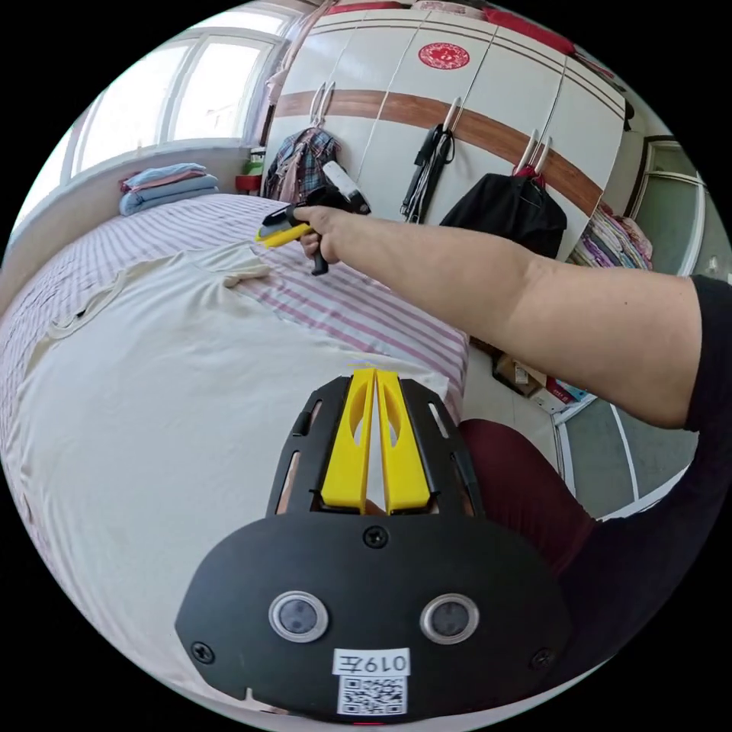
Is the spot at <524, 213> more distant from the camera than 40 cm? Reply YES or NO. YES.
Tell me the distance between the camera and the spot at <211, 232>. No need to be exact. 50 cm.
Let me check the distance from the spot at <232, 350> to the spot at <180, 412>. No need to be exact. 11 cm.
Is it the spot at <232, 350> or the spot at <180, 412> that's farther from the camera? The spot at <232, 350>.
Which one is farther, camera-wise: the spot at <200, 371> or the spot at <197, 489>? The spot at <200, 371>.
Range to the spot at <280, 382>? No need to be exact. 25 cm.
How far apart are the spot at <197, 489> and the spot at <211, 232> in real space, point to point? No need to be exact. 76 cm.
